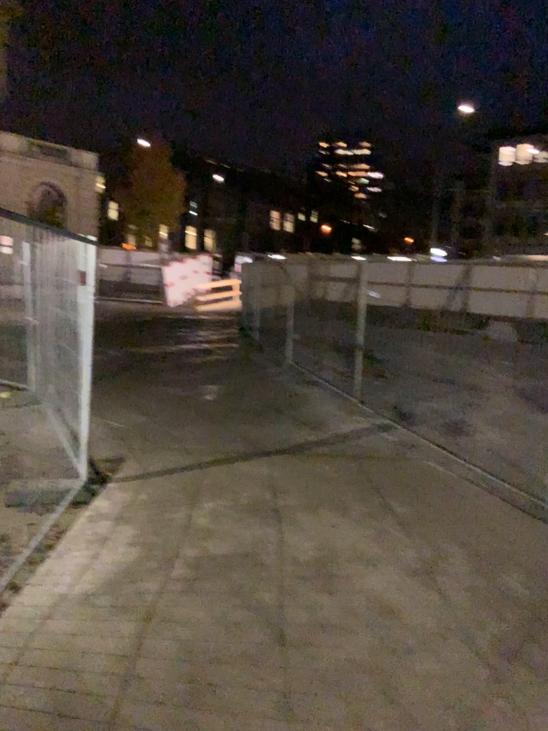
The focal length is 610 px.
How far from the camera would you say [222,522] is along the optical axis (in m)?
3.98

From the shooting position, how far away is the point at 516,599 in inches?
120

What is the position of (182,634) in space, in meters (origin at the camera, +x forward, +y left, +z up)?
(2.56, 0.38, -1.16)

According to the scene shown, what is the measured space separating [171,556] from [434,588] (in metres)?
1.41

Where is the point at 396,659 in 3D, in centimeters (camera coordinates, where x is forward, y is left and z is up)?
(248, -50, -123)

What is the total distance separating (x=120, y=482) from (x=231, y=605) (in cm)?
211

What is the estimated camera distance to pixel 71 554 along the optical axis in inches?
129

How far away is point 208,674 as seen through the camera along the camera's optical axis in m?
2.29

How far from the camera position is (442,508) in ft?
15.3

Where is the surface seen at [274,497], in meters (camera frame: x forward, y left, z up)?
(4.67, -0.01, -1.07)

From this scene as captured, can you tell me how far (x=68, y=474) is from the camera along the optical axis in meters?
4.07

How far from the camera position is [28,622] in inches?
101

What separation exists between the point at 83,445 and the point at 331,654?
2.30 m

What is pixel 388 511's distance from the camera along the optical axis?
4492 millimetres

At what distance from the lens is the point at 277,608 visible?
284 cm
